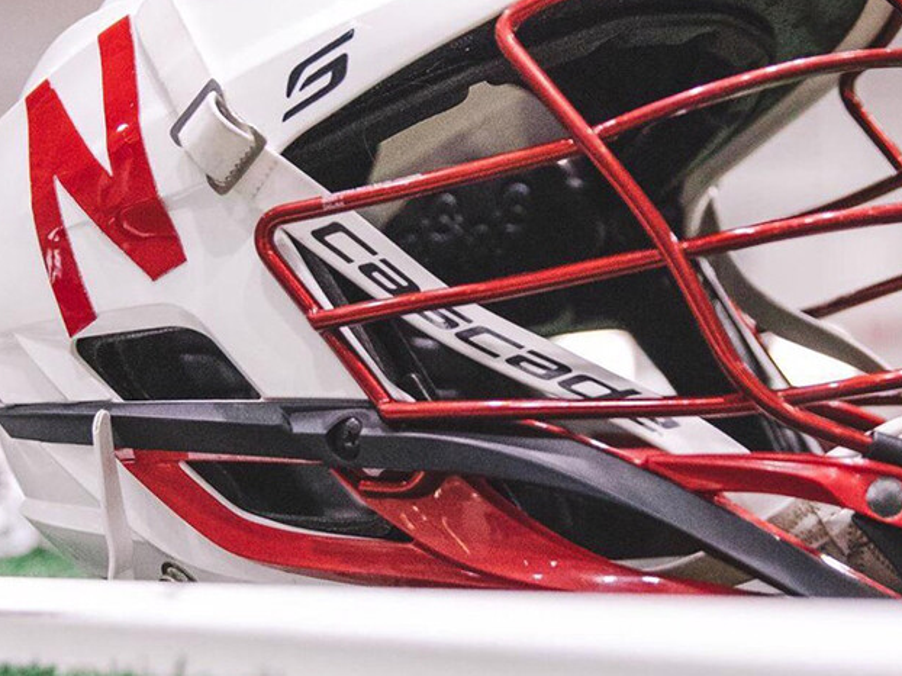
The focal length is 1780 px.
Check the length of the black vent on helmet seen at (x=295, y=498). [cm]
6.5cm

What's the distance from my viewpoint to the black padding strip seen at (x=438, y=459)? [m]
0.445m

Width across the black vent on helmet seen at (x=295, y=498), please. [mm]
18mm

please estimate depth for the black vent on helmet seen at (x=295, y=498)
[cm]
50.2cm

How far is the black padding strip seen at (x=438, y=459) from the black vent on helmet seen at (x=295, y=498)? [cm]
7.4cm

